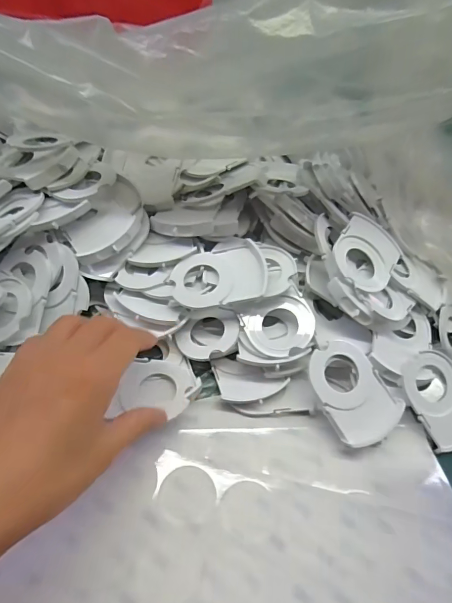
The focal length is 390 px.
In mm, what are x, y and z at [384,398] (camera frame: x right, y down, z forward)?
(124, 76, 309)

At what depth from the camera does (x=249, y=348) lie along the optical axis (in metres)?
0.317

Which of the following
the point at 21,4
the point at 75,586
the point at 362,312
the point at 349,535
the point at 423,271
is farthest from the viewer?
the point at 21,4

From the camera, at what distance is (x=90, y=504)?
26.6 cm

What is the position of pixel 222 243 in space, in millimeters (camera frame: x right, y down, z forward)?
(-3, -51, 348)

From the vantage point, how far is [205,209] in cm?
35.6

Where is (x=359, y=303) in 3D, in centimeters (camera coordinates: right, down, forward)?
(10.7, 0.2, 31.4)

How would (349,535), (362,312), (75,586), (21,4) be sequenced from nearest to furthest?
(75,586), (349,535), (362,312), (21,4)

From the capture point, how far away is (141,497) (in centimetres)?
27.2

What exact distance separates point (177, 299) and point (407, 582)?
0.825 feet

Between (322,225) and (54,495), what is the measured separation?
10.81 inches

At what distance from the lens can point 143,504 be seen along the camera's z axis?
27.0 centimetres

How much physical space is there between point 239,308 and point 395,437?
16.1cm

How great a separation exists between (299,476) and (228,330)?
0.123m

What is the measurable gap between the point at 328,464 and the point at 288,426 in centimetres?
4.0

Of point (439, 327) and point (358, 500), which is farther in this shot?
point (439, 327)

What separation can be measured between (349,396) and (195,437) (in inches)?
4.86

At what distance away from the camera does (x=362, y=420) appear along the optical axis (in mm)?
300

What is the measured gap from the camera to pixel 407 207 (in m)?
0.375

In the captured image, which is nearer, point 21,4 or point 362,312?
point 362,312

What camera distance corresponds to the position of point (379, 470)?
29.7cm

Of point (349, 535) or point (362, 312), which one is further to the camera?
point (362, 312)

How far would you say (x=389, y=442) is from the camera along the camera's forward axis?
12.18 inches
